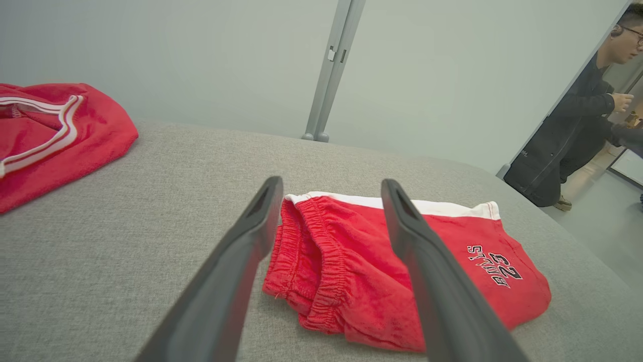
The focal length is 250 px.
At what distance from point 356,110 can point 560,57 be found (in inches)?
30.33

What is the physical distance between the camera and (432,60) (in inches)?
28.20

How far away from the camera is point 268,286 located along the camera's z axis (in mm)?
171

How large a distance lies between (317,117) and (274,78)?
0.17 meters

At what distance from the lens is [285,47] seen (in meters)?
0.60

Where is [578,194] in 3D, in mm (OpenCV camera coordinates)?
(1457, 122, 1312)

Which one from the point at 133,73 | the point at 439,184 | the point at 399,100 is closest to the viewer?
the point at 439,184

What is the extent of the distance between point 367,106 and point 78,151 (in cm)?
67.7

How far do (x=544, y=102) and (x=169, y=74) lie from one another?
1.28 m

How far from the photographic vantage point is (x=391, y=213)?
8.7cm

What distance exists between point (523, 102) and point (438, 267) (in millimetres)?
1145

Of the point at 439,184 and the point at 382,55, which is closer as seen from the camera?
the point at 439,184

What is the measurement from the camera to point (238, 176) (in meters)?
0.29

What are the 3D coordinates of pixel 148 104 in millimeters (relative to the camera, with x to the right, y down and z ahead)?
(-425, -171, 596)

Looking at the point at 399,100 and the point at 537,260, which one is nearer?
the point at 537,260

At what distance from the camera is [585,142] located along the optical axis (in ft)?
3.92

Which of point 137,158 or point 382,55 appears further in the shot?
point 382,55

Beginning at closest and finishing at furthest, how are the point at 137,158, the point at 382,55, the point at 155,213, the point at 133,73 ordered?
1. the point at 155,213
2. the point at 137,158
3. the point at 133,73
4. the point at 382,55

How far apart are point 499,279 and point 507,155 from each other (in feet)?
3.43

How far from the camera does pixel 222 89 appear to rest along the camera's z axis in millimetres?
619

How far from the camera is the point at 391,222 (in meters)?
0.09

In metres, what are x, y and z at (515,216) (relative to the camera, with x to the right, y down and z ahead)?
(0.348, 0.078, 0.427)

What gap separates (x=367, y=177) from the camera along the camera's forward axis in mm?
379
